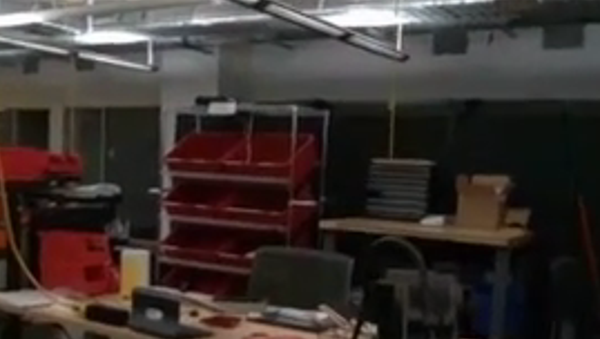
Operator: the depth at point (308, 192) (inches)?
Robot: Its depth is about 201.3in.
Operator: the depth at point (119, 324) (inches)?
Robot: Its depth is about 92.7in.
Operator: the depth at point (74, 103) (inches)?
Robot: Its depth is about 233.3in.
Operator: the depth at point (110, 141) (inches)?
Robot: Its depth is about 232.3in.
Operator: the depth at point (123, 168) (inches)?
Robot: Its depth is about 231.1in.
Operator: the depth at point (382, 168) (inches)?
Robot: Its depth is about 204.0in.
